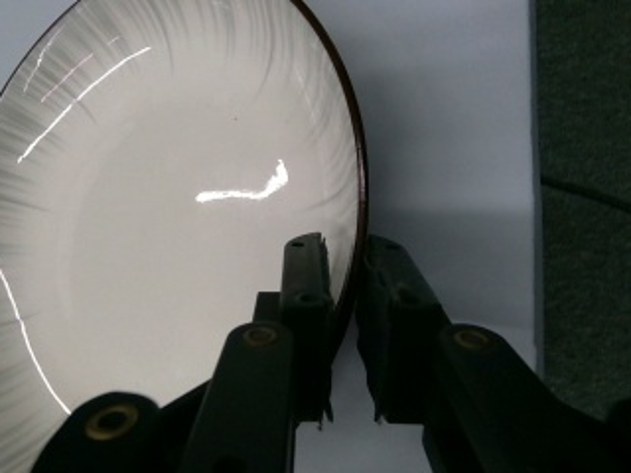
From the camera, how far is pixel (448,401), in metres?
0.062 meters
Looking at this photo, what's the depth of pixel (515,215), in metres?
0.110 meters
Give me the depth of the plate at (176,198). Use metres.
0.164 meters
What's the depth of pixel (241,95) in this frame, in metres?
0.146 meters
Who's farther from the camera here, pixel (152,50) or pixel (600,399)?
pixel (600,399)
